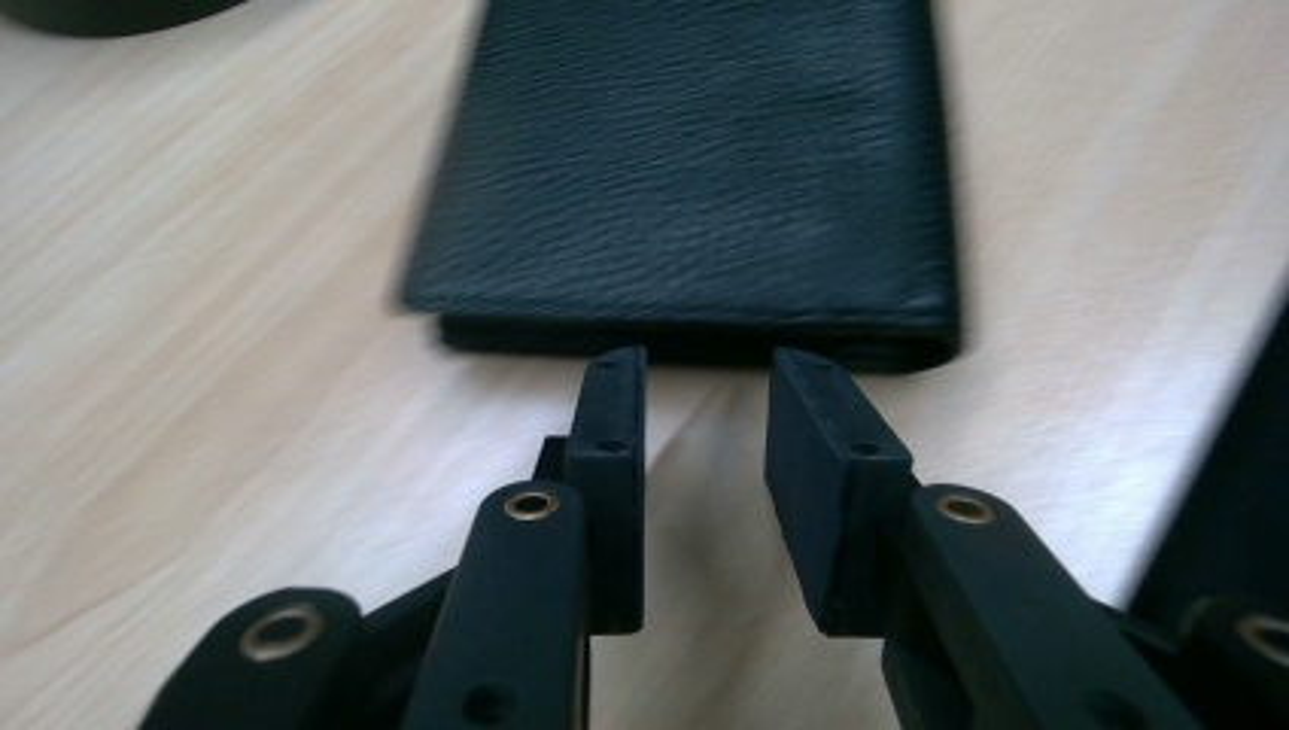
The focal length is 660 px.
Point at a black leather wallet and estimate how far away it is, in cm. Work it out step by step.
Position in the image: (691, 205)
Edge pixels: (433, 185), (946, 185)
Size in the image = 946 - 433 = 513 px
Actual size ≈ 9.8 cm
Distance = focal length · actual size / size in the image = 660 · 9.8 / 513 = 12.6 cm
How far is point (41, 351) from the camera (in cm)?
13.9
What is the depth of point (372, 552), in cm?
11.4
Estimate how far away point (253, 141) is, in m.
0.158
